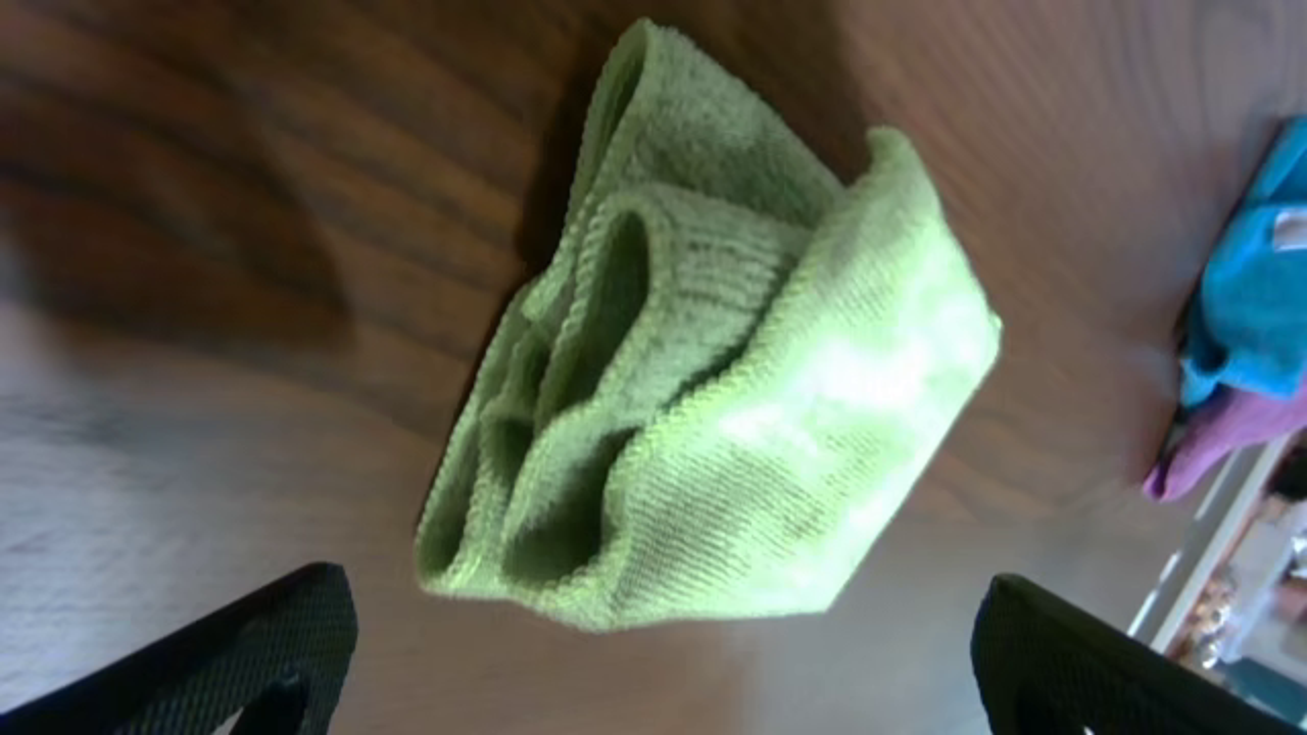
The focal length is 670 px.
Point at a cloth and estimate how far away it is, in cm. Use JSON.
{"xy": [742, 354], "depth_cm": 12.1}
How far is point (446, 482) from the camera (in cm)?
13.8
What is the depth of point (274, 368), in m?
0.114
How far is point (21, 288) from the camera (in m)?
0.090
